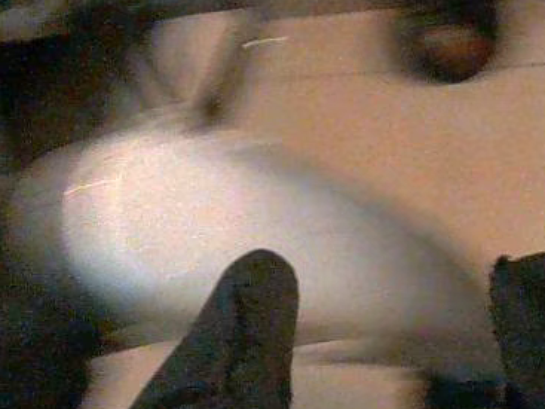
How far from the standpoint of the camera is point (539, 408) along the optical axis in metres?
0.069

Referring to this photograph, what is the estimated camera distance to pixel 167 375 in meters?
0.070

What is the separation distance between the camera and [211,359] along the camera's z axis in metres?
0.070

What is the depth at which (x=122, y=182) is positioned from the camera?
0.244 m

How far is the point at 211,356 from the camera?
7.1 centimetres

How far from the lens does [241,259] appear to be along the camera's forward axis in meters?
0.098

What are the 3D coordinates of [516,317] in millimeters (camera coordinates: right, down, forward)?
(34, 16, 82)

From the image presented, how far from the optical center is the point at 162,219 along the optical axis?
0.794 feet

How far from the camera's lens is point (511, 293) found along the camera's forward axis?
0.085m

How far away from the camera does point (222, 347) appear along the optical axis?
72mm

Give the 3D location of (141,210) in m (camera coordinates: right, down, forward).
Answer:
(-0.050, 0.003, 0.242)
